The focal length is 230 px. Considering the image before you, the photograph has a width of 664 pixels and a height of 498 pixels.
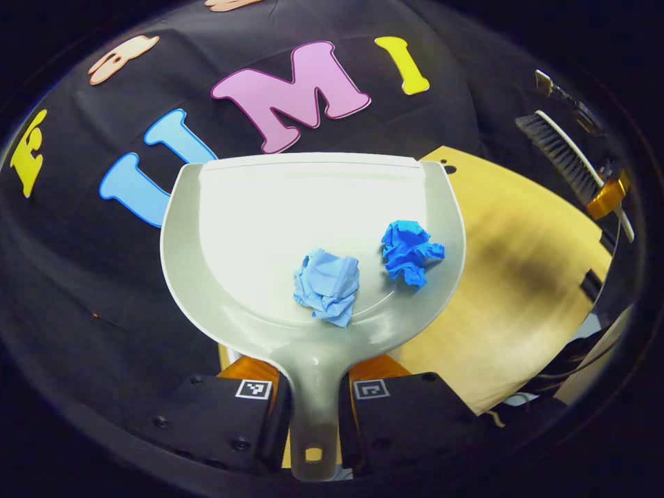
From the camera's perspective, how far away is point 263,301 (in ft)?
0.425

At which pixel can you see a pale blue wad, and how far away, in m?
(328, 286), 0.125 m

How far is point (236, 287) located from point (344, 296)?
68 mm

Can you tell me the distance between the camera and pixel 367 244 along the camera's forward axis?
14.1cm

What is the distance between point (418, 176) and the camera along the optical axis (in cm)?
14.6

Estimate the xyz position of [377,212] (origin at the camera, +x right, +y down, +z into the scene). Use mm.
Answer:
(30, -27, 143)

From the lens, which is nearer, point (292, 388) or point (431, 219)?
point (292, 388)

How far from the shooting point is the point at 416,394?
6.3 centimetres

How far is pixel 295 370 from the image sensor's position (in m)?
0.092

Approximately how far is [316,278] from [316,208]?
5.0cm

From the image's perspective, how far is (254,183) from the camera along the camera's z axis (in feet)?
0.443

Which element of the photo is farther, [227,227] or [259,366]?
[227,227]

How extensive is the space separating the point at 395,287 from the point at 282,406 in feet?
0.343

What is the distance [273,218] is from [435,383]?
13.6 cm

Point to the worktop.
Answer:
(519, 277)

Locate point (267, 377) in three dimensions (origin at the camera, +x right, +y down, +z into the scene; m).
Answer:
(-0.028, 0.067, 0.082)

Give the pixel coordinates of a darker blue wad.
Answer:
(411, 252)

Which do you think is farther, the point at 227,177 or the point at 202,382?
the point at 227,177

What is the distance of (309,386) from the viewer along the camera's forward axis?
8.6 centimetres

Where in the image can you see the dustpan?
(256,236)

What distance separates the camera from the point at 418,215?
0.146 m
